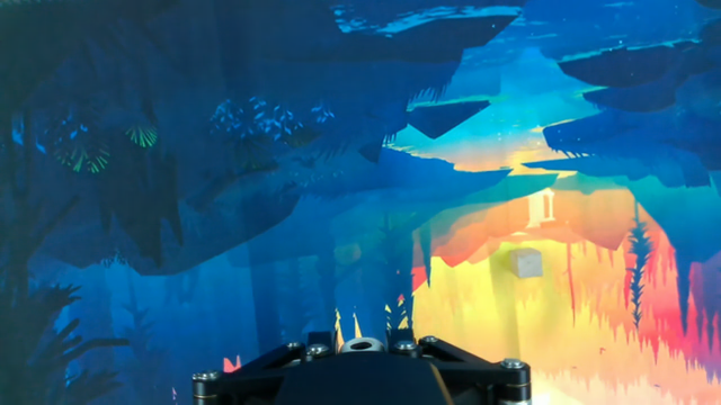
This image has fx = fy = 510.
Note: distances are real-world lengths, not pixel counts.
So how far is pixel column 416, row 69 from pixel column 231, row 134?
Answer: approx. 17.8 cm
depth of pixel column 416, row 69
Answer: approx. 46.1 cm
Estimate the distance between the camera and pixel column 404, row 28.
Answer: approx. 45.7 cm
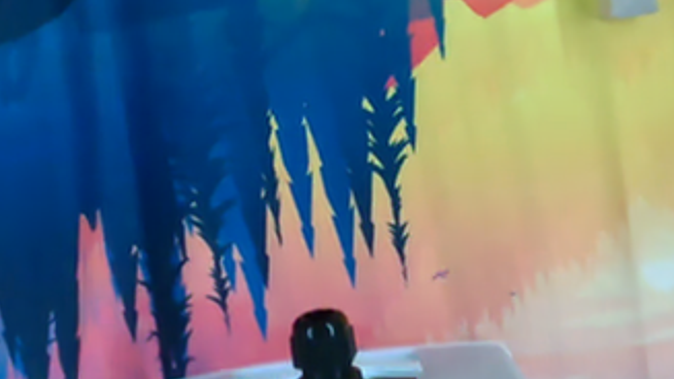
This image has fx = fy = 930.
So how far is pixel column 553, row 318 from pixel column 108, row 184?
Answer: approx. 24.2 cm
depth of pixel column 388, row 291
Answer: approx. 48.9 cm
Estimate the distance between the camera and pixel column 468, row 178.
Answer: approx. 48.0 cm
